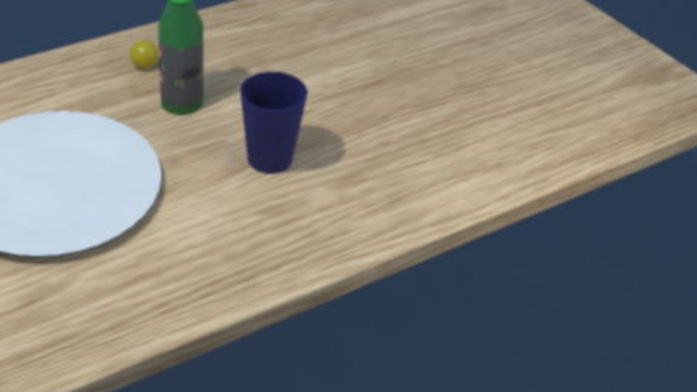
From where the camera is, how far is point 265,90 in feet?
3.927

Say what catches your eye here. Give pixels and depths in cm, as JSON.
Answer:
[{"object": "plate", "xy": [50, 183], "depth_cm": 115.1}, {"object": "bottle", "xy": [181, 53], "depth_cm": 121.1}]

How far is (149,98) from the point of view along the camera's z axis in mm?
1296

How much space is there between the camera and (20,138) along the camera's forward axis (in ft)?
3.924

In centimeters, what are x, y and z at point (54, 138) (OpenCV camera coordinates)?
(-36.1, -7.0, 120.7)

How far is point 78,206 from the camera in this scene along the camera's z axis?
3.699ft

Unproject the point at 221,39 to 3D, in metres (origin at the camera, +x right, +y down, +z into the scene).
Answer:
(-0.181, -0.222, 1.413)

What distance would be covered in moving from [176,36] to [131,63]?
7.05 inches

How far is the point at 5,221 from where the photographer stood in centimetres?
109.5

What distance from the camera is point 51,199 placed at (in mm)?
1132

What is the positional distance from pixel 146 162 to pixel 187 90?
0.406 feet

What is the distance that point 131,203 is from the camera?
3.701 feet

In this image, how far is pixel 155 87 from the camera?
131.4cm
